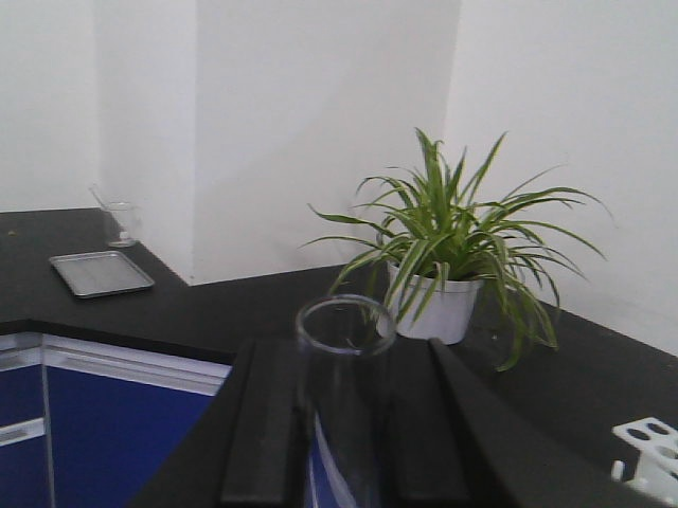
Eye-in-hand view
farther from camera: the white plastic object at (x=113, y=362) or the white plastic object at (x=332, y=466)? The white plastic object at (x=113, y=362).
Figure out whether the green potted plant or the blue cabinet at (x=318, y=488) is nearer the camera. The blue cabinet.
